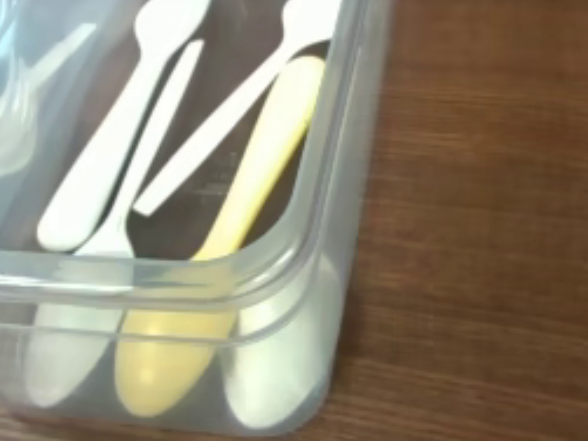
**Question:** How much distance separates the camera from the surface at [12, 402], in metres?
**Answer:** About 0.242 m.

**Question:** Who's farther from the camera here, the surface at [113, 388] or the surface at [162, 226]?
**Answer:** The surface at [162, 226].

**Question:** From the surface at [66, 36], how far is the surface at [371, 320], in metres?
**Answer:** About 0.184 m.

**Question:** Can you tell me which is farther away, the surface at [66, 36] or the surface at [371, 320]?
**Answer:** The surface at [66, 36].

